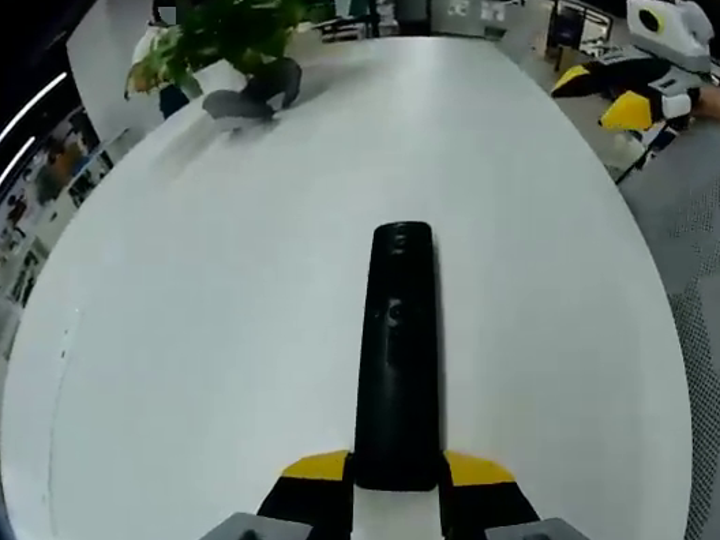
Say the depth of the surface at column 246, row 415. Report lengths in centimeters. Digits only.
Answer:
13.8
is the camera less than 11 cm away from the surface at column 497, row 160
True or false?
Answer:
false
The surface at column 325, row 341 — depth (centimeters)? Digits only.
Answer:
15.8
